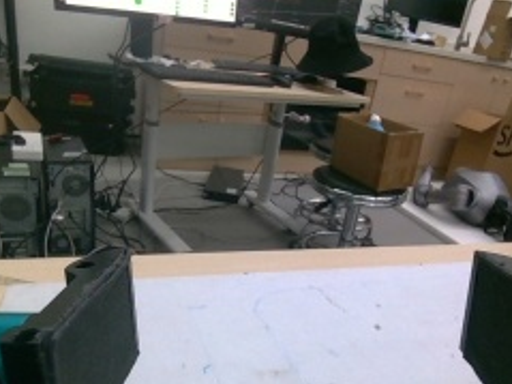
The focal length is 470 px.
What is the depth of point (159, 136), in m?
1.836
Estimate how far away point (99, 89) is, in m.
2.491
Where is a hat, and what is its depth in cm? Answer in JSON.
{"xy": [335, 56], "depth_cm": 160.6}
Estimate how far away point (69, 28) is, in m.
2.679
